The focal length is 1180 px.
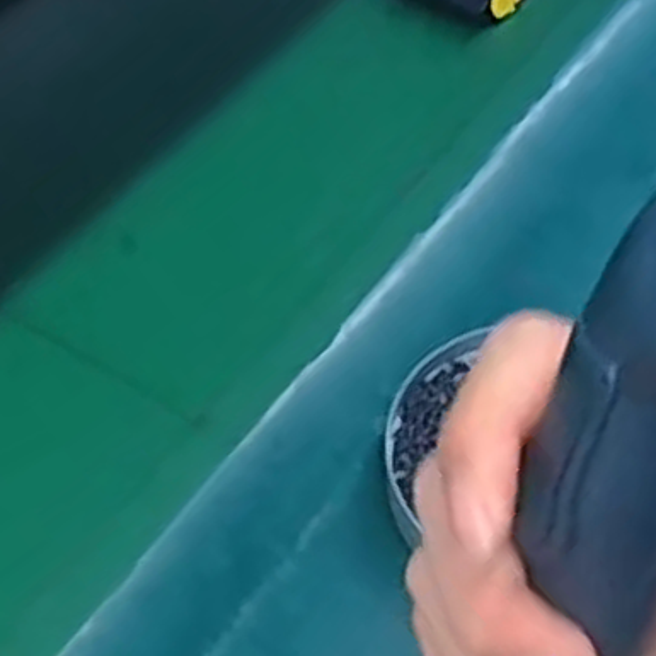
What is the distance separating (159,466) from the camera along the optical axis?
1.499 ft

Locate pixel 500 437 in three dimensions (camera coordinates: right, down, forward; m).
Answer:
(0.032, 0.020, 0.220)

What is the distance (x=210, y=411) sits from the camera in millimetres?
474

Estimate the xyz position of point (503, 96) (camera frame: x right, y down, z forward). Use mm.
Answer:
(85, -112, 571)

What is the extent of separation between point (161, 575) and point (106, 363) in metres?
0.109

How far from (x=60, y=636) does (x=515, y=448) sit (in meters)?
0.243

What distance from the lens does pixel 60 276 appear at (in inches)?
20.73

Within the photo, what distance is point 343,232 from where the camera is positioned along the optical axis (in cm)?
52.5

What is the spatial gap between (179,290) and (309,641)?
181 mm

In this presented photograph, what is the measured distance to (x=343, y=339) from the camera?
1.562 ft

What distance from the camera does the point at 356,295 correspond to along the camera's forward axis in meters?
0.502

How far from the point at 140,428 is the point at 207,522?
0.060 m

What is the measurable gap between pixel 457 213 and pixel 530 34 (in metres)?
0.161

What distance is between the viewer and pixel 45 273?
1.733 ft

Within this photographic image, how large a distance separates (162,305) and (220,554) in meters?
0.130

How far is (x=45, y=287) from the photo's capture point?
1.710 feet

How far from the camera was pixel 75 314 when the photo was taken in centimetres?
50.9

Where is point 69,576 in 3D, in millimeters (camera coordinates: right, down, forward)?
(-93, 90, 426)
